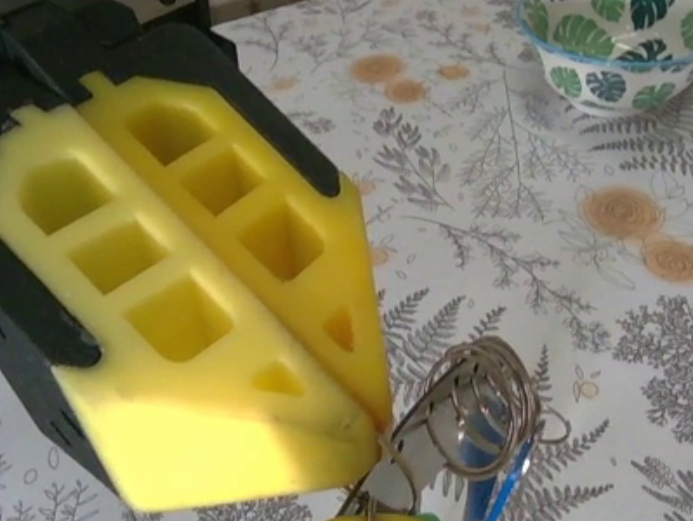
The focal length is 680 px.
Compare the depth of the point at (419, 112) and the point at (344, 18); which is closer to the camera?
The point at (419, 112).
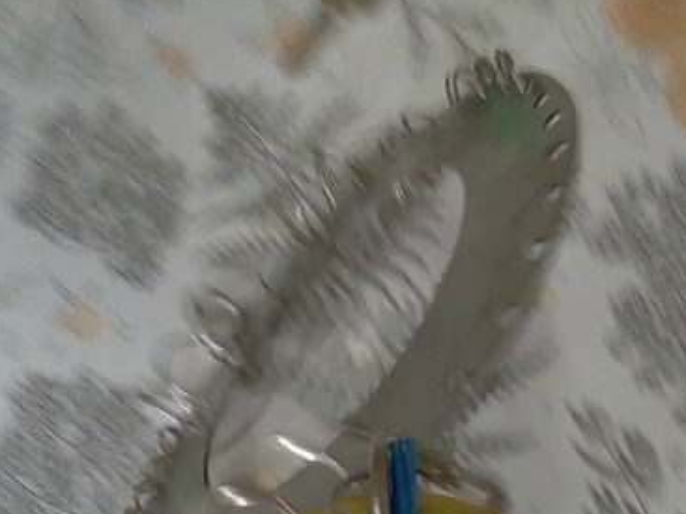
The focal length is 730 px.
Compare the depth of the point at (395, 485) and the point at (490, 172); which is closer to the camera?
The point at (395, 485).
